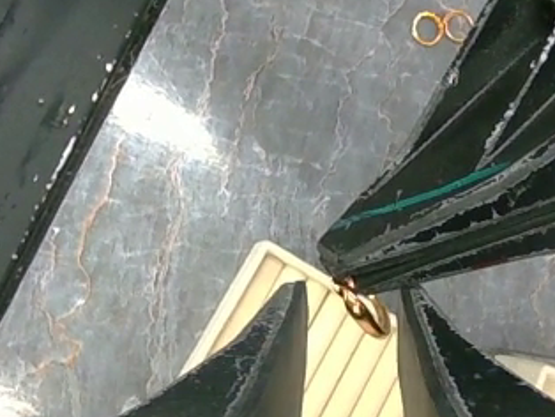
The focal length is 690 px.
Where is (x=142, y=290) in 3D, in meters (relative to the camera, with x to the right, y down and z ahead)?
(-0.073, 0.045, 0.393)

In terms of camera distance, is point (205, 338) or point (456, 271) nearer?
point (456, 271)

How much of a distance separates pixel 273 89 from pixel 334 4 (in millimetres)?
70

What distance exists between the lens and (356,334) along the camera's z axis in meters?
0.401

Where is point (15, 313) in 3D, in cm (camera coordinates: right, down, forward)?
(-13.6, 5.5, 37.9)

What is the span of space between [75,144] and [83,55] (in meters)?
0.050

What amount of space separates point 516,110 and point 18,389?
32.4 centimetres

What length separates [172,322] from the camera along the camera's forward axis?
0.394 m

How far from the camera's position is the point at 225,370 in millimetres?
100

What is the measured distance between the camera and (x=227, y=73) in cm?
41.6

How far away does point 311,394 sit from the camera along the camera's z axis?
39.2 centimetres

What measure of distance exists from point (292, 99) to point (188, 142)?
0.224 ft

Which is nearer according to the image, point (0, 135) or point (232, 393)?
point (232, 393)

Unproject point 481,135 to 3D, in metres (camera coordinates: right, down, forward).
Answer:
(0.042, -0.015, 0.137)

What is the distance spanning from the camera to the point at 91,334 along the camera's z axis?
0.385m

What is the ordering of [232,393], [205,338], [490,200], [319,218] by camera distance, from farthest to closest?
[319,218] → [205,338] → [490,200] → [232,393]

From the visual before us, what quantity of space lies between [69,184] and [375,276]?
0.284m

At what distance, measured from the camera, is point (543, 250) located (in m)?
0.125

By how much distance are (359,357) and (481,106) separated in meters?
0.278

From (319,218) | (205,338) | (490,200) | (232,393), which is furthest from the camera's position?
(319,218)

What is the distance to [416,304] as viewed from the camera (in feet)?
0.420

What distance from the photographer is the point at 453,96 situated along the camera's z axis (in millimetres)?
149
